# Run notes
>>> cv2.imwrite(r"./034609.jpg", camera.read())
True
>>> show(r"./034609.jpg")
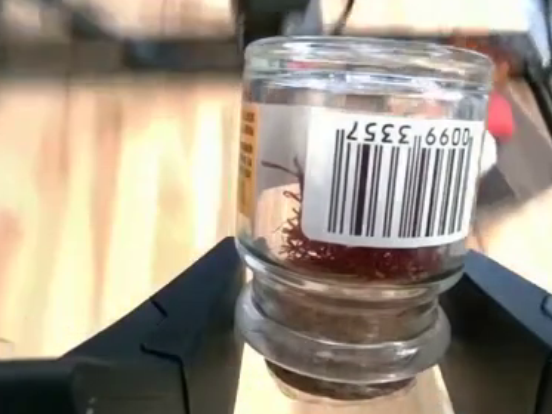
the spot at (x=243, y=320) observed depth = 3.2 in
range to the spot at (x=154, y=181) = 21.9 in
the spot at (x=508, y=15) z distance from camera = 27.8 in
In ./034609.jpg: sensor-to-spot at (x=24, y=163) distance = 22.1 in
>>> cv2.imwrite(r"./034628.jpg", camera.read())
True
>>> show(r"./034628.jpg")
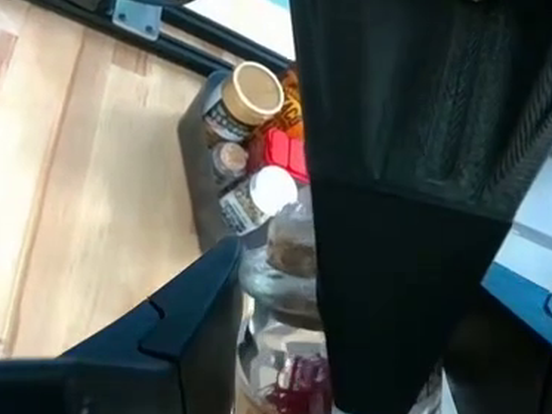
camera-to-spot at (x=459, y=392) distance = 3.4 in
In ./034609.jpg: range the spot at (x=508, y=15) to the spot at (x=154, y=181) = 22.8 in
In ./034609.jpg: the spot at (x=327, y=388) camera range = 3.1 in
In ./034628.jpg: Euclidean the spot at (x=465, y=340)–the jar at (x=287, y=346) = 1.2 in
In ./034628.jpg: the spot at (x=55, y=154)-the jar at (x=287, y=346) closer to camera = The jar at (x=287, y=346)
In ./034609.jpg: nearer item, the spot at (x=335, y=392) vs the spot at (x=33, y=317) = The spot at (x=335, y=392)
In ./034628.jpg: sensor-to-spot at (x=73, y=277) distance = 16.6 in
